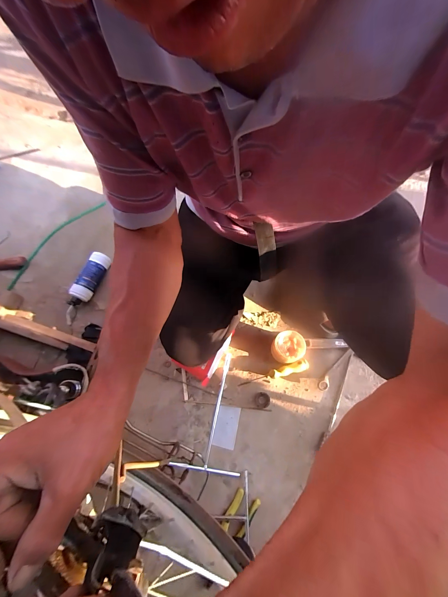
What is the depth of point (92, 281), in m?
0.73
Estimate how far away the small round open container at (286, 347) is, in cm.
67.7
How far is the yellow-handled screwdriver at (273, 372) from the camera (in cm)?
66.8
